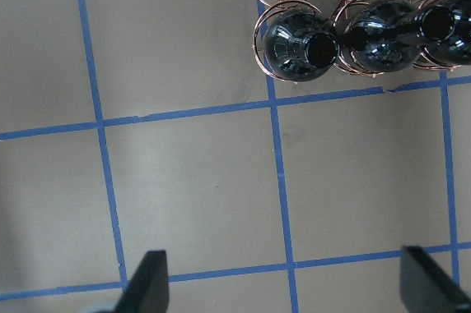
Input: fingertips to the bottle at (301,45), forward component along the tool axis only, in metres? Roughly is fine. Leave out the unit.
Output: 0.13
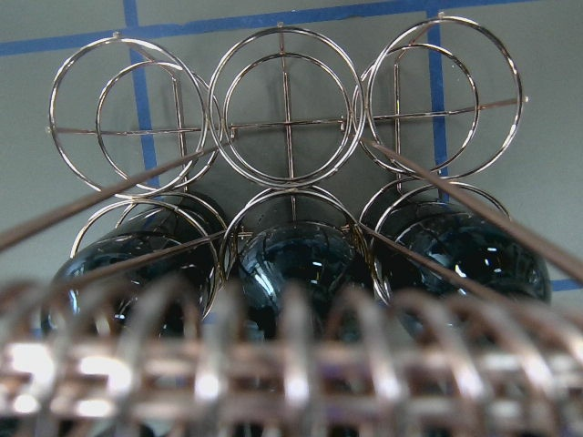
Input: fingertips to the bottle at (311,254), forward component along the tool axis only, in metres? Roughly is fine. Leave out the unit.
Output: 0.03
